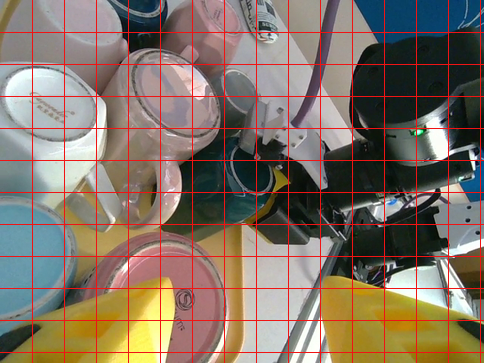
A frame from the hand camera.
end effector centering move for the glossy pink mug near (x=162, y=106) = 2.3 inches left / 1.1 inches up.
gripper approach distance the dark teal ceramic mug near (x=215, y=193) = 6.0 inches.
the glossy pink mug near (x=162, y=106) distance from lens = 8.2 inches.
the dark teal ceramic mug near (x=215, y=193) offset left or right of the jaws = 1.0 inches left.
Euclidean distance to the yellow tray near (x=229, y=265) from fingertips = 9.9 inches.
